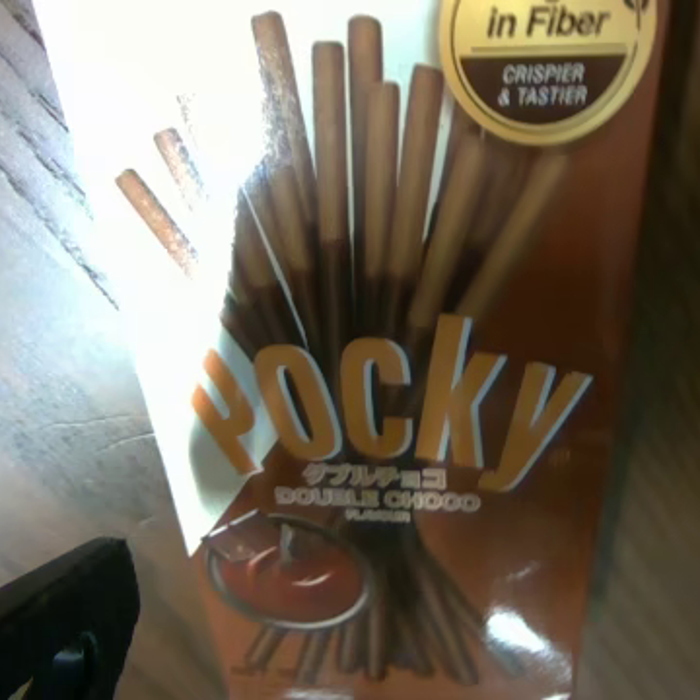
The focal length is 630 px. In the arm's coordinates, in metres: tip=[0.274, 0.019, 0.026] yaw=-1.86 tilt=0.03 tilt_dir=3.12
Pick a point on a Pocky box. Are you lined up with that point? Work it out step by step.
Pocky box: at (362, 162)
Going straight down, the gripper lands at: (415, 510)
Offset right in the image ≈ -0.007 m
Offset up in the image ≈ 0.057 m
Image right, in the arm's axes = (cos(yaw), sin(yaw)) = (cos(-1.86), sin(-1.86)) = (-0.285, -0.958)
Image up, in the arm's axes = (-sin(yaw), cos(yaw)) = (0.958, -0.285)
Move = offset right × image right + offset up × image up = -0.007 × (-0.285, -0.958) + 0.057 × (0.958, -0.285) = (0.057, -0.010) m
New position = tip + move = (0.274, 0.019) + (0.057, -0.010) = (0.331, 0.009) m
Length of the move = √(0.057² + (-0.010)²) = 0.058 m
Lined up (within 0.02 m)? 0.058 ≥ 0.02, so no
